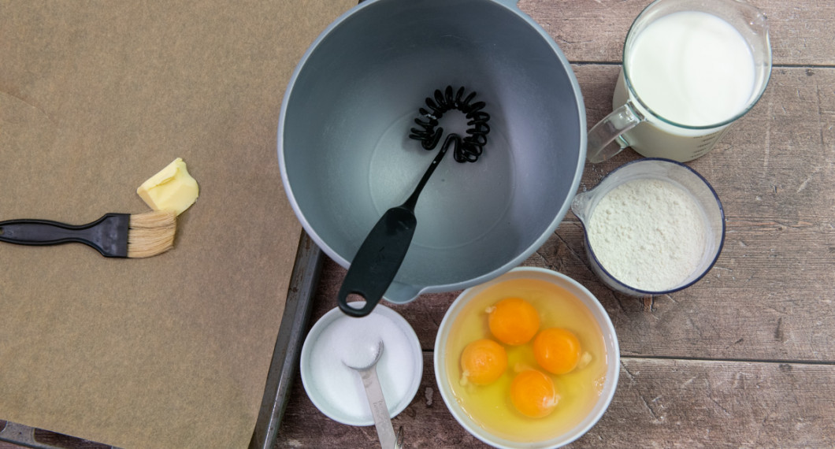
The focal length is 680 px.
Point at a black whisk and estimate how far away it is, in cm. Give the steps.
Pixel: (402, 216)
Endpoints: (347, 313), (473, 93)
Size in pixels = √((473 − 347)² + (313 − 93)²) = 254 px
Physical size ≈ 17.5 cm
Distance from the camera = focal length × physical size ÷ size in pixels = 680 × 17.5 ÷ 254 = 46.9 cm
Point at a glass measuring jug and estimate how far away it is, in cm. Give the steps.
Pixel: (668, 176)
Endpoints: (581, 221), (723, 214)
Size in pixels = √((723 − 581)² + (221 − 214)²) = 142 px
Physical size ≈ 11.2 cm
Distance from the camera = focal length × physical size ÷ size in pixels = 680 × 11.2 ÷ 142 = 53.6 cm
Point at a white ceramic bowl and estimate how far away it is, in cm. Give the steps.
Pixel: (606, 339)
Endpoints: (436, 379), (616, 340)
Size in pixels = √((616 − 436)² + (379 − 340)²) = 184 px
Physical size ≈ 14.6 cm
Distance from the camera = focal length × physical size ÷ size in pixels = 680 × 14.6 ÷ 184 = 54.0 cm
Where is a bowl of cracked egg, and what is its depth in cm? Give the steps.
Pixel: (526, 359)
Endpoints: (434, 364), (617, 355)
Size in pixels = √((617 − 434)² + (364 − 355)²) = 183 px
Physical size ≈ 14.9 cm
Distance from the camera = focal length × physical size ÷ size in pixels = 680 × 14.9 ÷ 183 = 55.4 cm
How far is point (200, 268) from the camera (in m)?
0.561
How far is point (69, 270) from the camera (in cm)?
56.6
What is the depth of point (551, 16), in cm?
59.0
